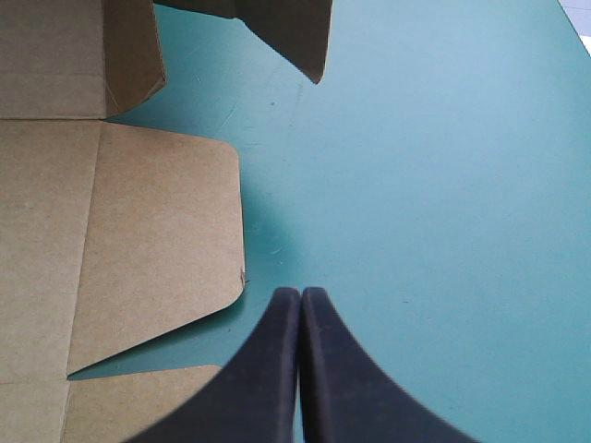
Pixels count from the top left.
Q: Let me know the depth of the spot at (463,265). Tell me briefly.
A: Estimated at 31.8 cm.
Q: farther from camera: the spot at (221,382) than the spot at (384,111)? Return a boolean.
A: False
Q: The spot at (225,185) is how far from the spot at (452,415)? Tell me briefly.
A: approx 20.9 cm
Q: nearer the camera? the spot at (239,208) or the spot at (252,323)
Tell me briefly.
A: The spot at (252,323), I think.
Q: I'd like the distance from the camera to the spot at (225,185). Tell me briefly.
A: Estimated at 33.9 cm.
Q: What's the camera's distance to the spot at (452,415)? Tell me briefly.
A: Roughly 25.4 cm.
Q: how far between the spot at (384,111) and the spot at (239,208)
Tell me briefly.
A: Approximately 17.7 cm.
